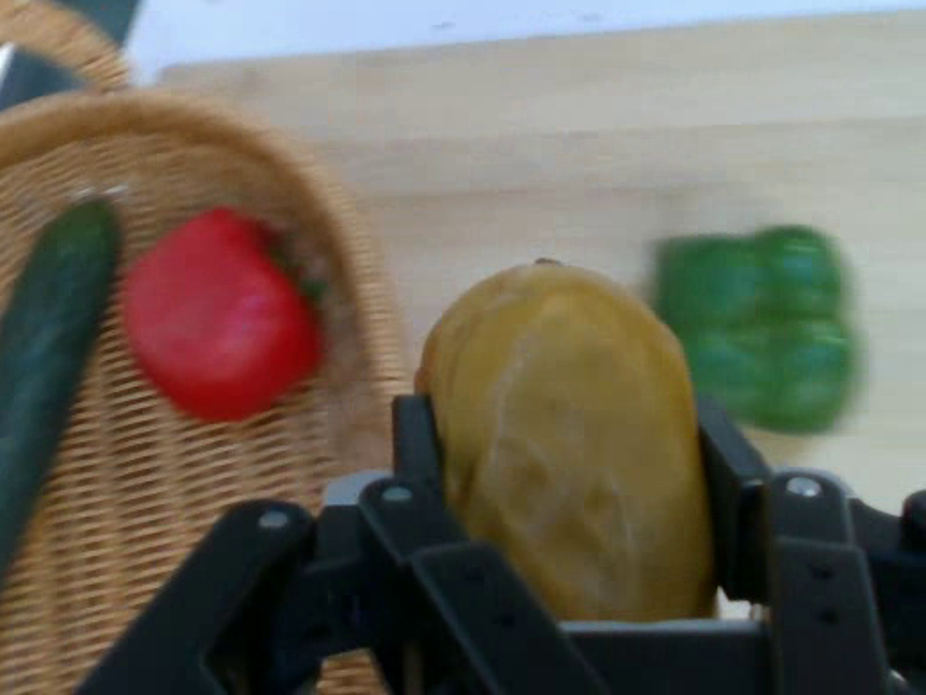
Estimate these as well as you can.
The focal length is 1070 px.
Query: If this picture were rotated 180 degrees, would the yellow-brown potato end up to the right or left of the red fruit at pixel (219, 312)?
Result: left
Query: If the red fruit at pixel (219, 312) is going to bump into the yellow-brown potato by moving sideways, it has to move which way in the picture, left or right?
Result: right
